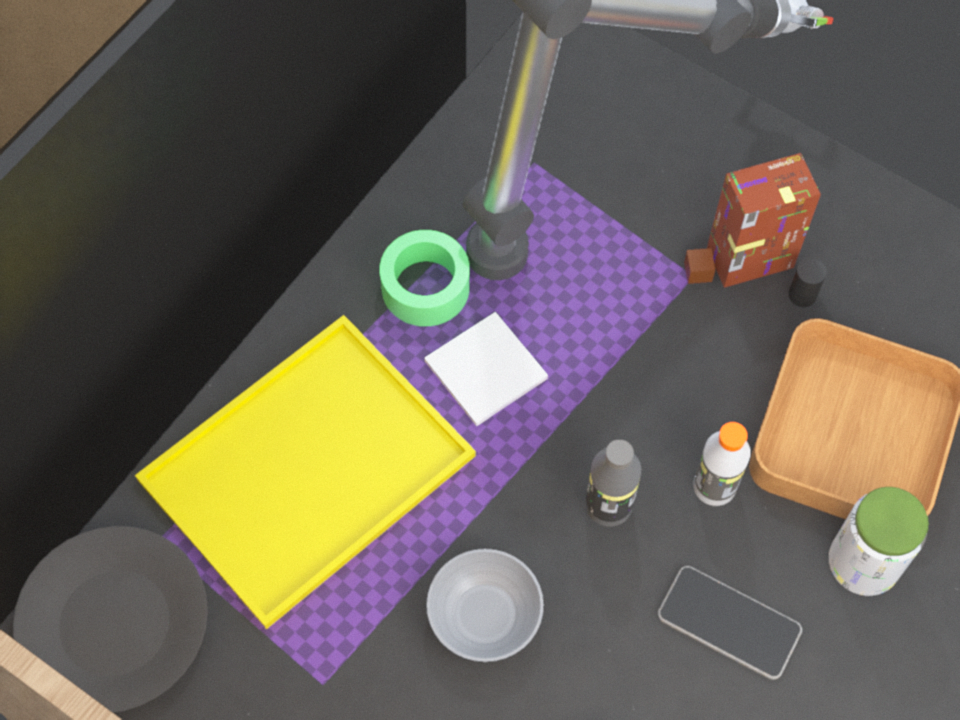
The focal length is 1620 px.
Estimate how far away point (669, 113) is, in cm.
215.1
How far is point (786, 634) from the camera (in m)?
1.831
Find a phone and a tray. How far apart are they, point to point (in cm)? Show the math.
Phone: at (730, 622), depth ~ 183.7 cm
Tray: at (305, 469), depth ~ 192.1 cm
Difference across the image ~ 51.9 cm
Depth difference = 192.1 - 183.7 = 8.4 cm
Distance = sqrt(difference across the image**2 + depth difference**2) = sqrt(51.9**2 + 8.4**2) = 52.6 cm
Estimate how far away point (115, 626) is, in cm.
183.5
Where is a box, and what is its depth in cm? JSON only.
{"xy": [762, 219], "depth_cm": 190.1}
